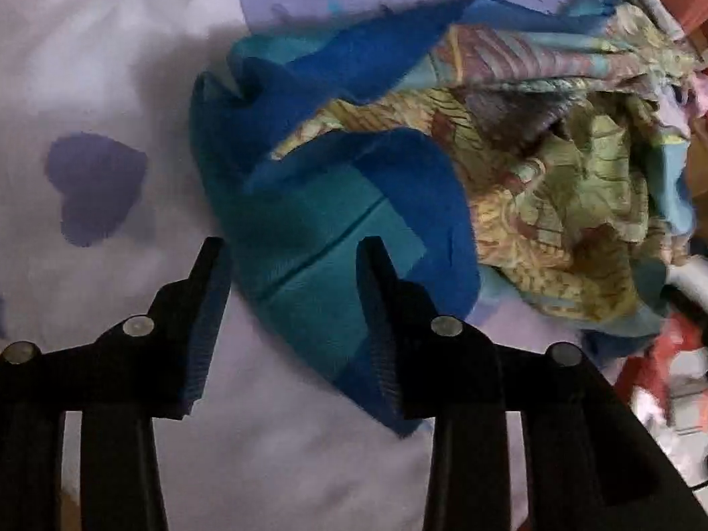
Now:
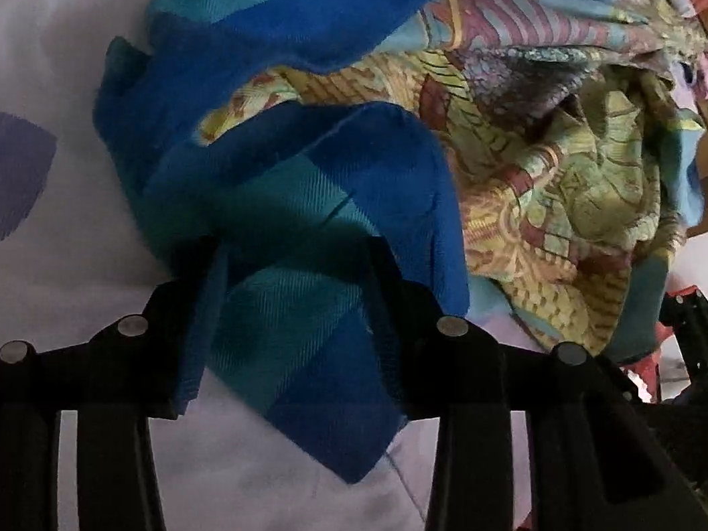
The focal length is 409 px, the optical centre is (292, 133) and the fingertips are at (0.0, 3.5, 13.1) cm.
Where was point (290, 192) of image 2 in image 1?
[339, 196]
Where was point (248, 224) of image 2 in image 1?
[307, 223]
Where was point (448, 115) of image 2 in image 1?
[455, 141]
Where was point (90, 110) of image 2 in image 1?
[177, 134]
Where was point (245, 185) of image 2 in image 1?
[305, 193]
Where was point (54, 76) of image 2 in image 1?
[143, 107]
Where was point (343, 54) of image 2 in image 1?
[373, 92]
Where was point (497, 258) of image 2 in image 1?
[501, 247]
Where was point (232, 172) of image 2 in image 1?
[296, 183]
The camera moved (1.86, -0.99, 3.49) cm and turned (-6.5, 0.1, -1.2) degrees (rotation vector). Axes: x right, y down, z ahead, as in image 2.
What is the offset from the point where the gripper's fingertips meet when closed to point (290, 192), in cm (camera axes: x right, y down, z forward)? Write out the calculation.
Same point in image 1: (339, 196)
Lens distortion: small
With the camera's turn undone = (339, 196) rotated by (6.5, -0.1, 1.2) degrees = (337, 150)
Shift in x = 337 − 290 = 47 px
Pixels from centre = 337 − 292 = 45 px
Depth = (focal length × move right − pixels from centre × move ahead) ÷ shift = (409 × 1.86 − 45 × 3.49) ÷ 47 = (760.74 − 157.05) ÷ 47 = 603.69 ÷ 47 = 12.8 cm
Right of the camera = (x − centre x) × depth ÷ focal length = (290 − 292) × 12.8 ÷ 409 = -0.1 cm
Down from the camera = (y − centre y) × depth ÷ focal length = (192 − 133) × 12.8 ÷ 409 = 1.8 cm
From the fingertips = (right, down, depth) − fingertips = (-0.1, 1.8, 12.8) − (0.0, 3.5, 13.1) = (-0.1, -1.7, -0.3) cm
Would closing now pinch that exact spot? maybe
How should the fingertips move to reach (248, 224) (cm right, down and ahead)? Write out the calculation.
Same point in image 1: (307, 223)
Lens distortion: small
With the camera's turn undone = (307, 223) rotated by (6.5, -0.1, 1.2) degrees = (305, 176)
Shift in x = 305 − 248 = 57 px
Pixels from centre = 305 − 292 = 13 px
Depth = (focal length × move right − pixels from centre × move ahead) ÷ shift = (409 × 1.86 − 13 × 3.49) ÷ 57 = (760.74 − 45.37) ÷ 57 = 715.37 ÷ 57 = 12.6 cm
Right of the camera = (x − centre x) × depth ÷ focal length = (248 − 292) × 12.6 ÷ 409 = -1.4 cm
Down from the camera = (y − centre y) × depth ÷ focal length = (224 − 133) × 12.6 ÷ 409 = 2.8 cm
From the fingertips = (right, down, depth) − fingertips = (-1.4, 2.8, 12.6) − (0.0, 3.5, 13.1) = (-1.4, -0.7, -0.5) cm
Would closing now pinch that exact spot? yes
